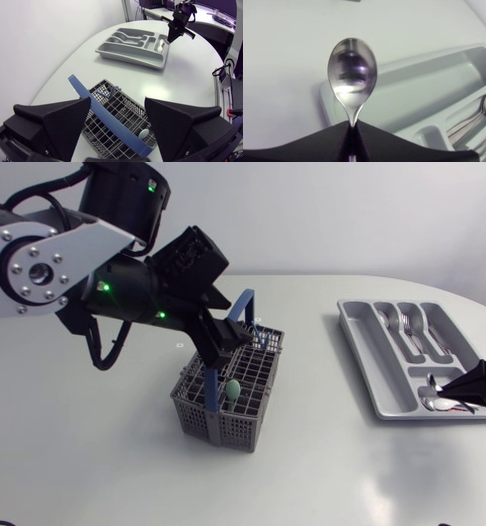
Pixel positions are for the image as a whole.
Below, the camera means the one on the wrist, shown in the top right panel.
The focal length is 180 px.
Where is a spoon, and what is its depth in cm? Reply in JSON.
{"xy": [352, 73], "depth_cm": 9.4}
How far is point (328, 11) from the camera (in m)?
0.318
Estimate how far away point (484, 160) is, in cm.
22.7
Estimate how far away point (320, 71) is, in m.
0.250
